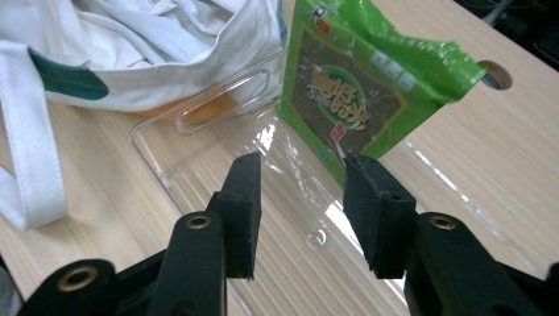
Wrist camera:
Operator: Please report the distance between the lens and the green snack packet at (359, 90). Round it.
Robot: Around 19cm
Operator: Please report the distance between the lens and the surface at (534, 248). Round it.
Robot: Around 27cm
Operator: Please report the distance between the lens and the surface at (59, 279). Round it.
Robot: Around 5cm
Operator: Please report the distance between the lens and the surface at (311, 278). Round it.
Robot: Around 23cm
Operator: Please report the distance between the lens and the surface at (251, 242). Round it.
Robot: Around 7cm
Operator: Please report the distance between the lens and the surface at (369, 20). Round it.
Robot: Around 16cm
